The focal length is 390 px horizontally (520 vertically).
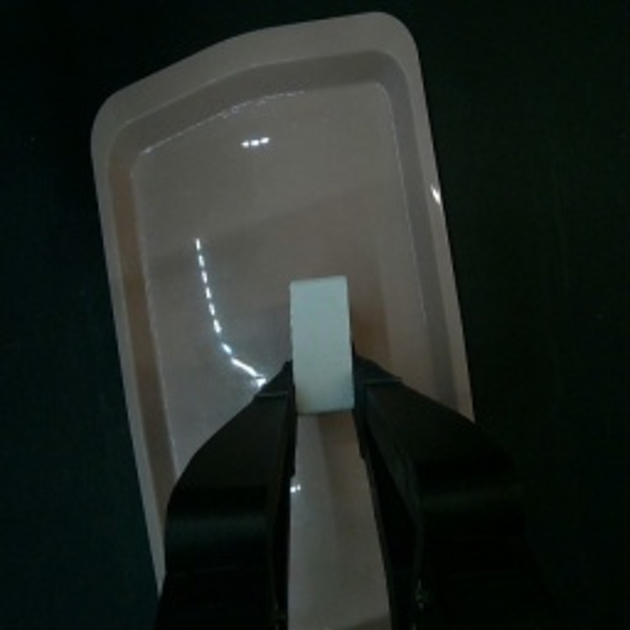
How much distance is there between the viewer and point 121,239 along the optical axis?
0.174 meters

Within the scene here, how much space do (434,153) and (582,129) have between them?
0.065 meters

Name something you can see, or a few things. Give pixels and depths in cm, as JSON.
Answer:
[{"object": "salmon-pink plate", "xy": [198, 225], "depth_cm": 17.7}]

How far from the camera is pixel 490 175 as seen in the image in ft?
0.558

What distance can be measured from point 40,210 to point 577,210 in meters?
0.248

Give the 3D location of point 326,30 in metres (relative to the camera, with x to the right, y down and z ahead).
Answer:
(0.004, -0.092, 0.163)

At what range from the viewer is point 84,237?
182 millimetres

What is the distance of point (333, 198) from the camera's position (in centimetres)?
17.3

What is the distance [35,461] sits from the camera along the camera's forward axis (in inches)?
7.36

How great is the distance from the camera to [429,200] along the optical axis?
164mm

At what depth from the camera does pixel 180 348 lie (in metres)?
0.179

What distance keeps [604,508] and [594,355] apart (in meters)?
0.052

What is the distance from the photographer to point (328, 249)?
0.570 feet

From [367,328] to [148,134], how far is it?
120 millimetres

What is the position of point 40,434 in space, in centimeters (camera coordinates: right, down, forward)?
(-13.5, 4.3, 18.6)
